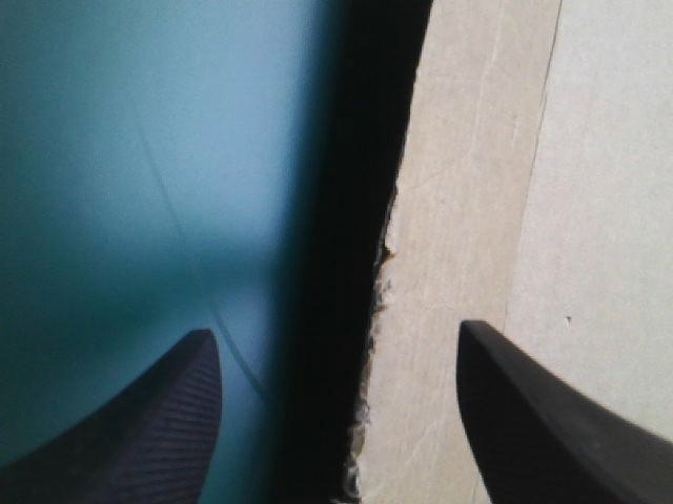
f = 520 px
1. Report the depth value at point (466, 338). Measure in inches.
4 inches
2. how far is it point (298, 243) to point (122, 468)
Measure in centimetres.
11 centimetres
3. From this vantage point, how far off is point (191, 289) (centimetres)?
16 centimetres
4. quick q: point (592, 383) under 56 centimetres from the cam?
Yep
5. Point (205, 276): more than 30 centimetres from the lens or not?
Nope
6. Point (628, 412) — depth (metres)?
0.29 metres
